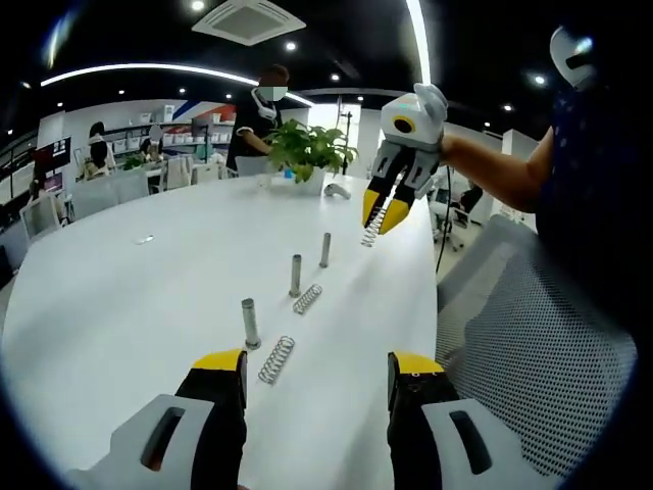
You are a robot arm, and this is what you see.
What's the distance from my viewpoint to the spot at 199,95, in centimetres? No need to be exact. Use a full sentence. The range from the camera to the spot at 199,95 is 344 cm.
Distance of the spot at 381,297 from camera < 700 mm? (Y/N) Y.
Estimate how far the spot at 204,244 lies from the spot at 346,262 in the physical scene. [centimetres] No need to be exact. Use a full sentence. distance from the spot at 346,262 to the spot at 204,244 is roughly 28 cm
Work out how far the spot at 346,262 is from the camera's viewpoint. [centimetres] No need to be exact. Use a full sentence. The spot at 346,262 sits 38 cm from the camera.
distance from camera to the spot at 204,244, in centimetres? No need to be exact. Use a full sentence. The depth of the spot at 204,244 is 38 cm.
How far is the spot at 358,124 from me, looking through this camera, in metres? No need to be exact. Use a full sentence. The spot at 358,124 is at a depth of 4.70 m.
